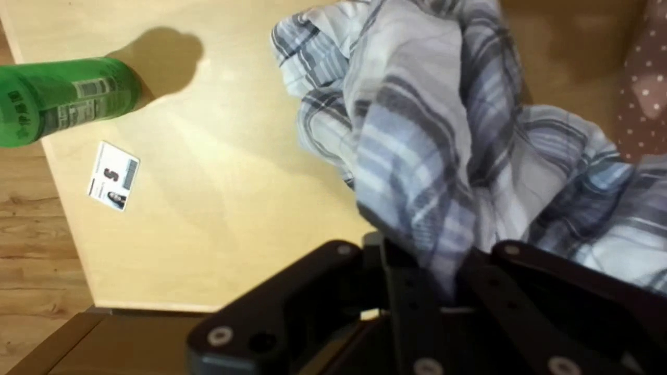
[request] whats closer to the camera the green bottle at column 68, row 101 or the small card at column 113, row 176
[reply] Closer: the green bottle
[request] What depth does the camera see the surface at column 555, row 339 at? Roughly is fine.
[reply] 75mm or so.
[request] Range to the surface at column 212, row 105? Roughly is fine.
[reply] 451mm or so.
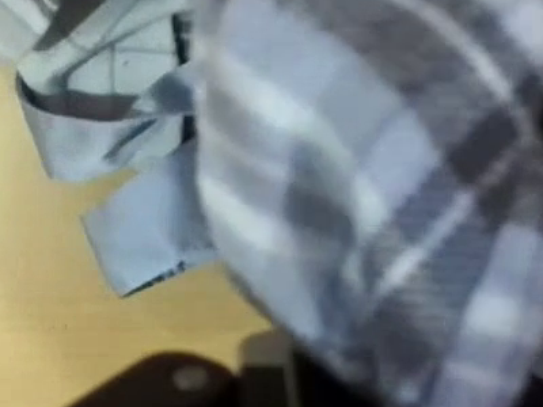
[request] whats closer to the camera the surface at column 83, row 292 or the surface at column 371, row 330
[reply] Closer: the surface at column 371, row 330
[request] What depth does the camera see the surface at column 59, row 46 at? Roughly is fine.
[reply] 299mm or so.
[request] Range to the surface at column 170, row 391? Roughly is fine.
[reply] 117mm or so.
